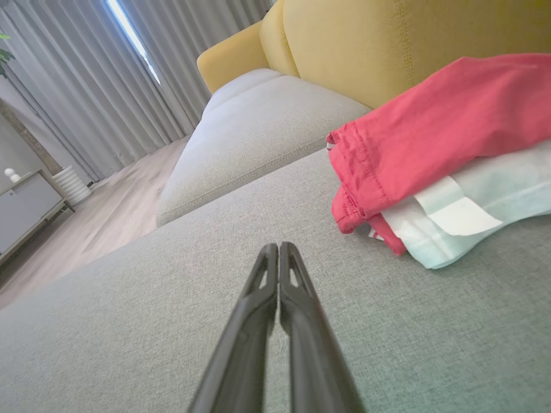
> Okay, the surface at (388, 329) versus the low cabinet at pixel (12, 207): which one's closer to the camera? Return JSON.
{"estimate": "surface at (388, 329)"}
